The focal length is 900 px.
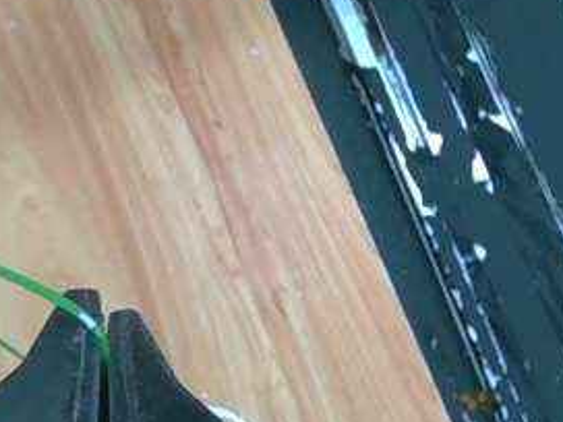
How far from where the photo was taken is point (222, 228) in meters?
0.50

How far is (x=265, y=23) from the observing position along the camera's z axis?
521 millimetres

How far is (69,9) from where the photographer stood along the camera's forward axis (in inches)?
20.70

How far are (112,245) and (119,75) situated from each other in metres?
0.10

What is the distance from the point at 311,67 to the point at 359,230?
0.10 m

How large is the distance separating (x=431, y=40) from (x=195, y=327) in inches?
8.08

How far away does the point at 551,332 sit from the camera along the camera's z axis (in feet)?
1.59

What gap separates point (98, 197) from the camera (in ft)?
1.65

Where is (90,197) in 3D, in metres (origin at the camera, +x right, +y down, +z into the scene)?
(-0.110, -0.008, 0.501)

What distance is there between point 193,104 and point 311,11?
90 mm

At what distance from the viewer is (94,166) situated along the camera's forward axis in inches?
19.90

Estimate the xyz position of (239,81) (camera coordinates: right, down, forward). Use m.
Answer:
(-0.026, -0.074, 0.514)

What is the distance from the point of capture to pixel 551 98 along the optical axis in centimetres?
50.6

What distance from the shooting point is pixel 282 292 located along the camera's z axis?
490 millimetres

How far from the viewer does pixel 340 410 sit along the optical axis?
0.48m

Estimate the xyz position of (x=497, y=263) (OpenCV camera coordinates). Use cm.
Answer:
(10.9, 2.7, 49.2)

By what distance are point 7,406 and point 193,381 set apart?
0.39 meters

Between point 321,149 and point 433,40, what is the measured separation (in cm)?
8.7
